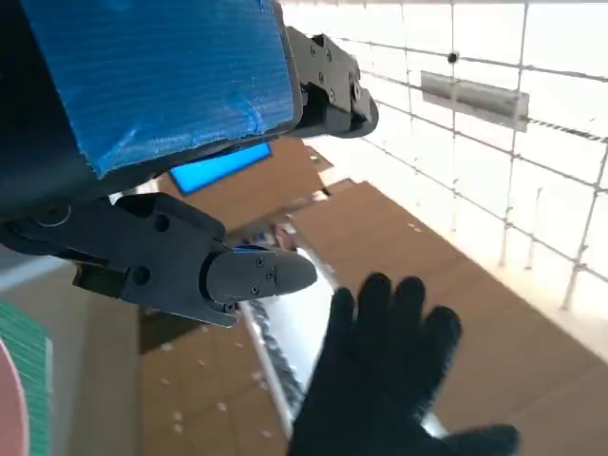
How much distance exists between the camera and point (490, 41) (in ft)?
8.817

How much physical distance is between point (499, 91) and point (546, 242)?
1177mm

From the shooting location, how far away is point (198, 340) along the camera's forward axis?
2.437 metres

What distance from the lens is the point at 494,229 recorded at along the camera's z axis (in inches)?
121.70

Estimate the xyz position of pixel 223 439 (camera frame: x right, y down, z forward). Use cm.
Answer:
(-39.7, 104.9, 185.5)

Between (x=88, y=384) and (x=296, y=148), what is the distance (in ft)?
8.238

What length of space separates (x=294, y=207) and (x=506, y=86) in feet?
6.480

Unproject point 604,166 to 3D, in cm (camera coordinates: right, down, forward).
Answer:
(180.1, -38.0, 220.1)

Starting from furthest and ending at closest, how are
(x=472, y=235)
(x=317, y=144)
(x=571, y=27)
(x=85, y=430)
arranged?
(x=317, y=144), (x=472, y=235), (x=571, y=27), (x=85, y=430)

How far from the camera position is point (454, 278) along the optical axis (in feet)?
7.778

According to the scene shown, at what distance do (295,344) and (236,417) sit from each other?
2.315 feet

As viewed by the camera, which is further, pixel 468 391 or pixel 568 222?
pixel 568 222

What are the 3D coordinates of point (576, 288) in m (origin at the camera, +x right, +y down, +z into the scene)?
(1.843, 0.391, 2.487)

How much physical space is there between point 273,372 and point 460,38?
2.835 m

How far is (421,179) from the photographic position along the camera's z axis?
12.651 ft

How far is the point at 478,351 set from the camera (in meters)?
1.915

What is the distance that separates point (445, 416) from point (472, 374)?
0.267m

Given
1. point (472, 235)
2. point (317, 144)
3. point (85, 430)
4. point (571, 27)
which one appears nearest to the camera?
point (85, 430)

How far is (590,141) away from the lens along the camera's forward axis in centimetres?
226.9

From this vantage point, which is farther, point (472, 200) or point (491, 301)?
point (472, 200)

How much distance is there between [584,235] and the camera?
95.16 inches

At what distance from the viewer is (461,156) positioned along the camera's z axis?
331.3 centimetres
